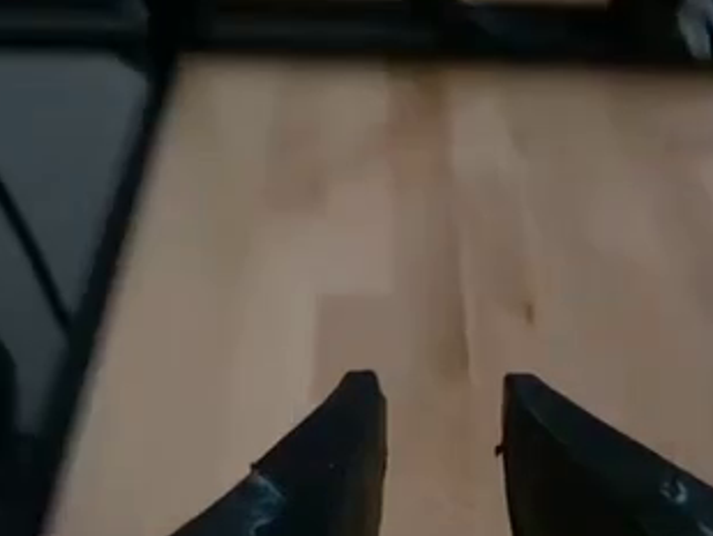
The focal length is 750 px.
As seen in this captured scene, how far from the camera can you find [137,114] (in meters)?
0.541

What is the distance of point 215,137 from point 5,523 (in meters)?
0.286

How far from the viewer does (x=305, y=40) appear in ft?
1.913

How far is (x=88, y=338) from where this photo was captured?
0.419 metres

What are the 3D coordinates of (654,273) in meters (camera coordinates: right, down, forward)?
(0.181, 0.003, 0.452)

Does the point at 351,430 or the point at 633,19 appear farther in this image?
the point at 633,19

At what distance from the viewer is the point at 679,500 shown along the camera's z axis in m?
0.067

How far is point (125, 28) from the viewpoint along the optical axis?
0.580 m

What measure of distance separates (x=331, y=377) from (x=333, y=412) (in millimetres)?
320

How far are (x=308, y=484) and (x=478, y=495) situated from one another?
31.5 centimetres

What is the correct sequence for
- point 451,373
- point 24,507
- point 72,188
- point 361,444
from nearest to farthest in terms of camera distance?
1. point 361,444
2. point 24,507
3. point 451,373
4. point 72,188

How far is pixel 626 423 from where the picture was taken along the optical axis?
388mm

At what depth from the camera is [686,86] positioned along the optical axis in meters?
0.567

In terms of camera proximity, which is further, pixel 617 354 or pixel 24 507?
pixel 617 354

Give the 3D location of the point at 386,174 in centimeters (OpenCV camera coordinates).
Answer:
(2.0, -6.3, 50.4)

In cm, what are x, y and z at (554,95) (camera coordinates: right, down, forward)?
(14.8, -12.9, 55.7)

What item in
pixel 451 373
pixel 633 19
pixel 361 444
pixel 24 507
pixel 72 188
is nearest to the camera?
pixel 361 444

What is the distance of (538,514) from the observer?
0.087 meters

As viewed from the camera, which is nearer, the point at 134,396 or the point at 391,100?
the point at 134,396

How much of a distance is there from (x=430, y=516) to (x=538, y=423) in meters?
0.290

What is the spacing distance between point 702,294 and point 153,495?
32.9cm

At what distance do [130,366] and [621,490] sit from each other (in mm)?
372

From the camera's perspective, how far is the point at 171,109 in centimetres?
54.4
